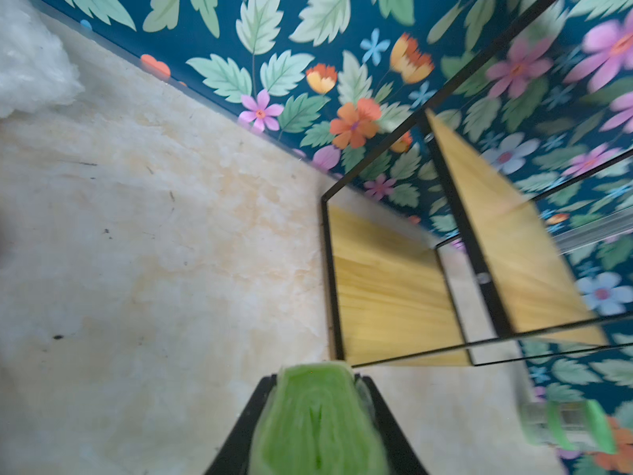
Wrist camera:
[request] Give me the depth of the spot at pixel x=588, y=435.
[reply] Approximately 40.7 cm.
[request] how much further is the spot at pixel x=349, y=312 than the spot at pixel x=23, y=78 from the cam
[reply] Approximately 16.3 cm.
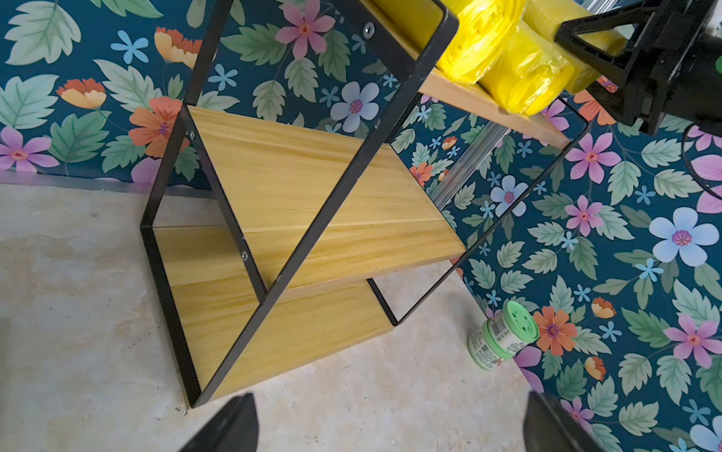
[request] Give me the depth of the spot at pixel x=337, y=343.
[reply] Approximately 47.4 cm.
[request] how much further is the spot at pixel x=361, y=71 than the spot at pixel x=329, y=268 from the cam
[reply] Approximately 23.2 cm.
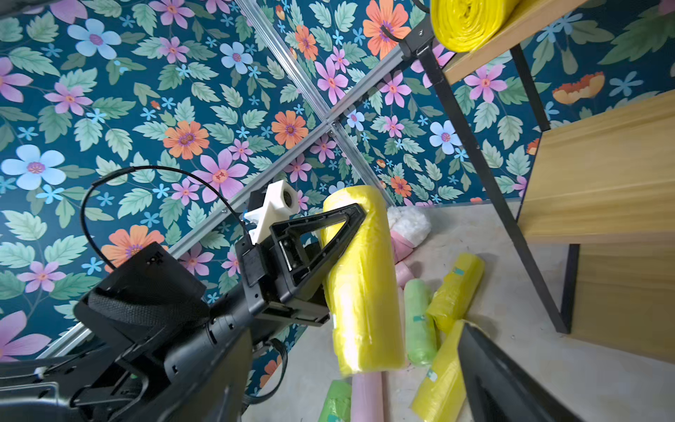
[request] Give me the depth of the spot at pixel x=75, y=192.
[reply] Approximately 53.6 cm.
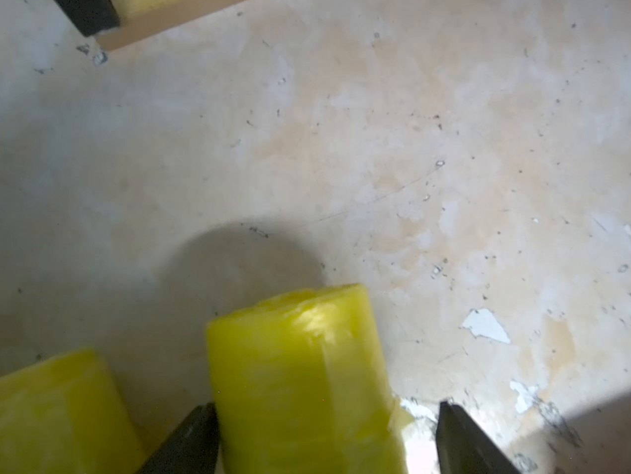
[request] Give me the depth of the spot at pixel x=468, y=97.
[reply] Approximately 13.7 cm.
